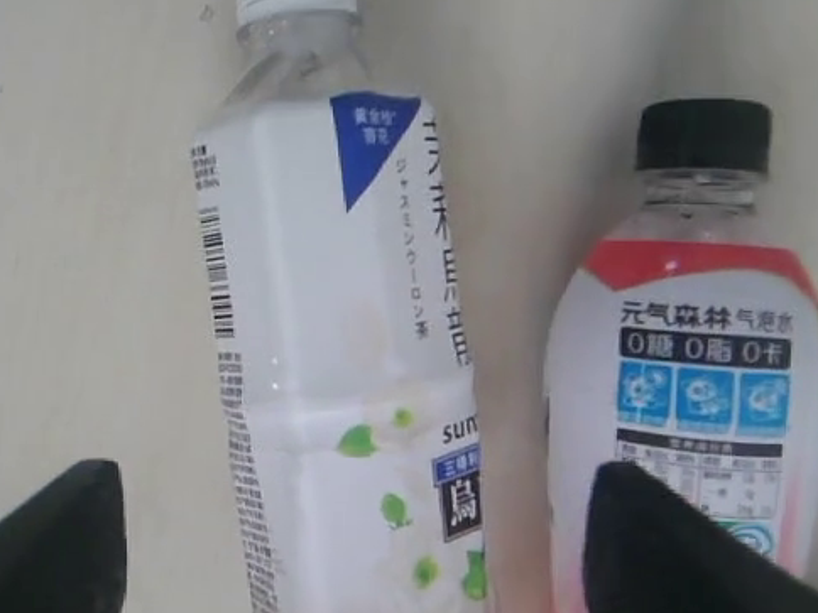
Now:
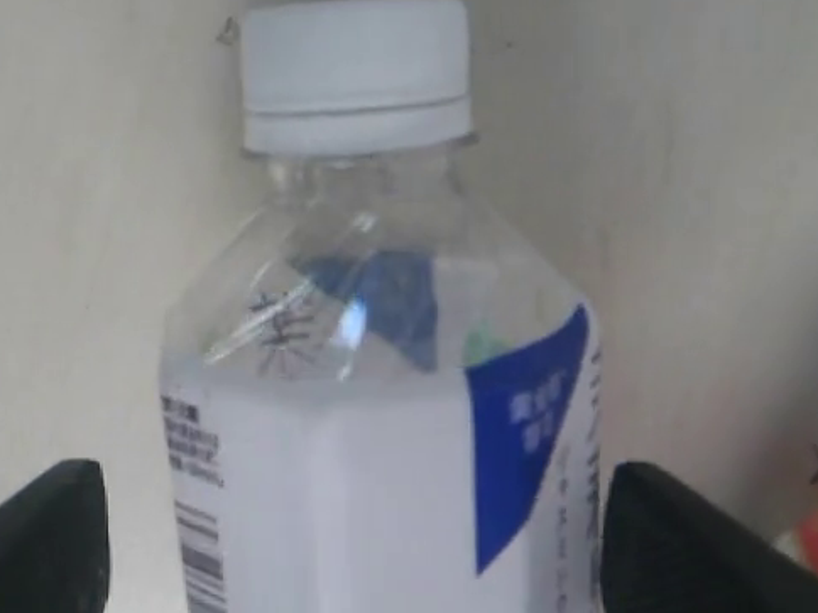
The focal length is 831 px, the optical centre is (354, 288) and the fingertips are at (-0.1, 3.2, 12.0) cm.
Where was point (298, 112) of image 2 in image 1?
out of view
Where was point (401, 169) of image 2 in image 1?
[314, 26]
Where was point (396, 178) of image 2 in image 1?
[311, 30]
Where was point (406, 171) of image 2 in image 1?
[317, 27]
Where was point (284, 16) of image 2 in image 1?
out of view
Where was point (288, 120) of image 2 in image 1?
[258, 2]
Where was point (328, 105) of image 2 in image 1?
out of view
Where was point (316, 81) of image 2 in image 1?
out of view
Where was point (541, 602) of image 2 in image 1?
[388, 238]
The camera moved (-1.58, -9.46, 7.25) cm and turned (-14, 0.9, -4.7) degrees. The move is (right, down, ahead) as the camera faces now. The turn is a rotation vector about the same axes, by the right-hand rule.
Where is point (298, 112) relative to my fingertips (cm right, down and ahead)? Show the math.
Match in image 1: out of view, so can't triangulate
Depth by eye ~ 10.3 cm
Right of the camera = (x - centre x) * depth / focal length = (298 - 354) * 10.3 / 831 = -0.7 cm
Down from the camera = (y - centre y) * depth / focal length = (112 - 288) * 10.3 / 831 = -2.2 cm
Offset = (right, down, depth) - fingertips = (-0.7, -2.2, 10.3) - (-0.1, 3.2, 12.0) = (-0.6, -5.4, -1.7) cm
Between the fingers? no
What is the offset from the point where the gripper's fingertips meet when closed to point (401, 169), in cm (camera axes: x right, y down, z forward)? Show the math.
Match in image 1: (314, 26)
Lens distortion: small
With the camera's turn undone = (314, 26) rotated by (14, -0.9, 4.7) degrees = (329, -225)
Shift in y = -225 - 169 = -394 px
Pixels from centre = -225 - 288 = -513 px
Depth = (focal length * move down - pixels from centre * move ahead) / shift = (831 * (-9.46) - (-513) * 7.25) / (-394) = (-7861.26 - (-3719.25)) / (-394) = -4142.01 / (-394) = 10.5 cm
Right of the camera = (x - centre x) * depth / focal length = (401 - 354) * 10.5 / 831 = 0.6 cm
Down from the camera = (y - centre y) * depth / focal length = (169 - 288) * 10.5 / 831 = -1.5 cm
Offset = (right, down, depth) - fingertips = (0.6, -1.5, 10.5) - (-0.1, 3.2, 12.0) = (0.7, -4.7, -1.5) cm
Between the fingers? no
